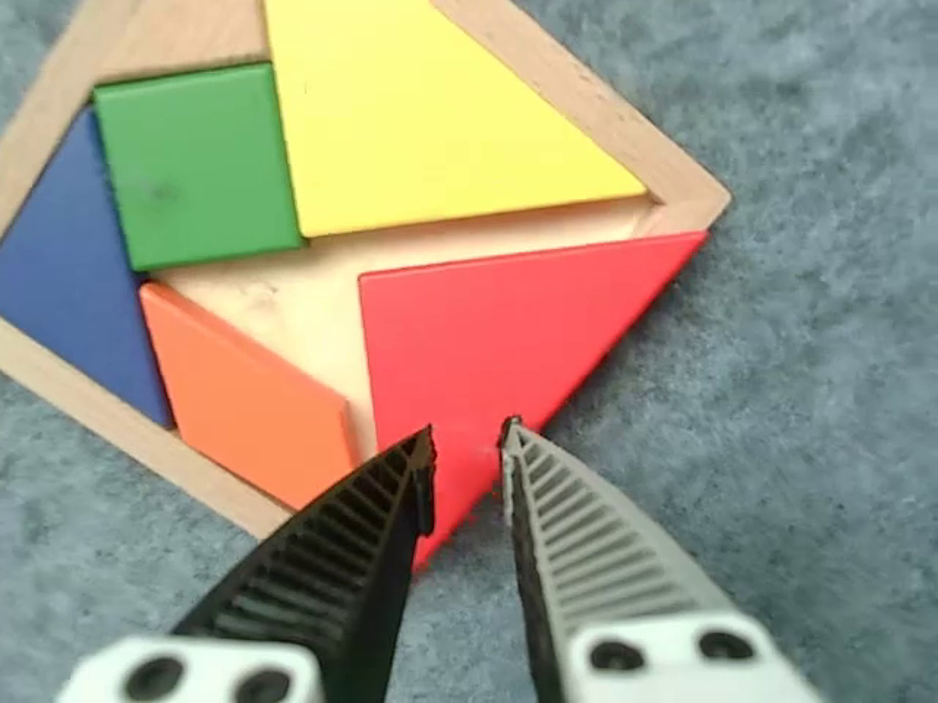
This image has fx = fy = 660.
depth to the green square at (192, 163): 5 in
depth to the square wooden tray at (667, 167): 5 in
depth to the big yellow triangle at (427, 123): 5 in
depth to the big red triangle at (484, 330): 5 in
